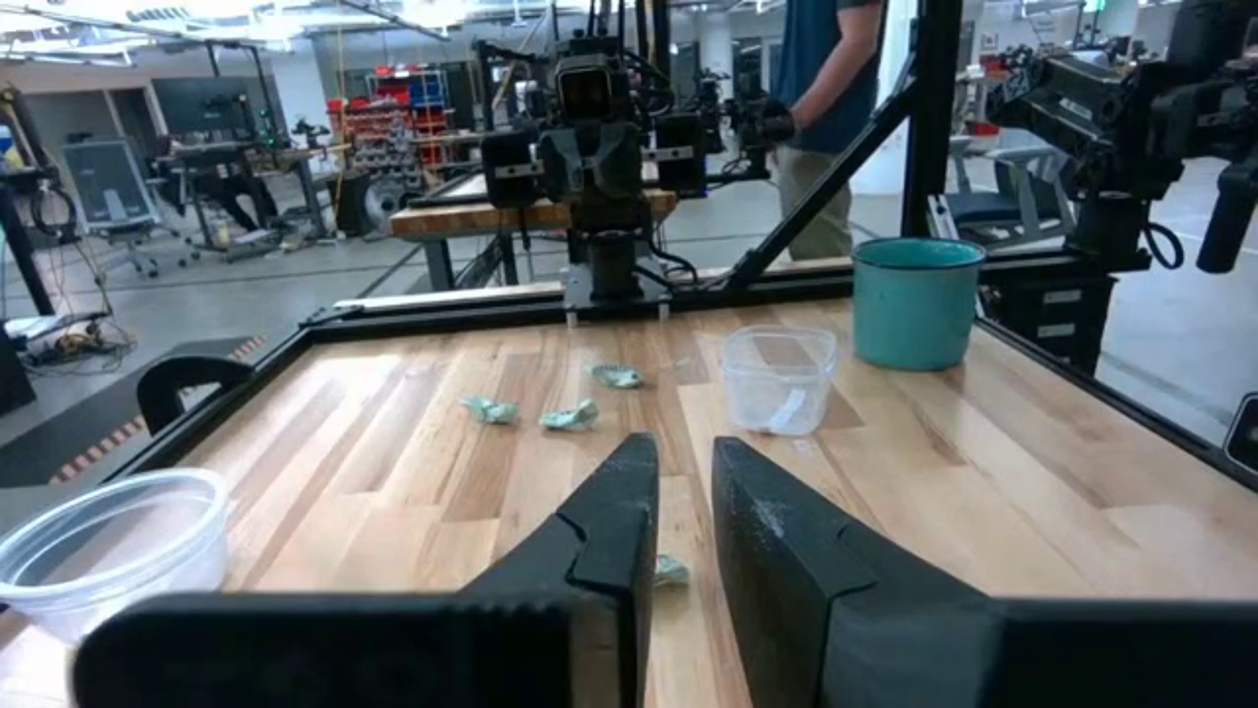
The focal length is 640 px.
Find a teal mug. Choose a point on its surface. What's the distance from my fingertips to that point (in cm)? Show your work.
Where the fingertips would meet: pixel (693, 471), depth ≈ 11.0 cm
Teal mug: pixel (914, 272), depth ≈ 51.9 cm
Ahead = object depth - fingertip depth = 51.9 - 11.0 = 40.9 cm
Right of the fingertips ≈ 22.0 cm
Down from the fingertips ≈ -9.1 cm
Distance = sqrt(ahead^2 + right^2 + down^2) = sqrt(40.9^2 + 22.0^2 + (-9.1)^2) = 47.3 cm
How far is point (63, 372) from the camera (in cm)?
303.3
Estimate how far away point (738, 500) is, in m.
0.087
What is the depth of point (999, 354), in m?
0.574
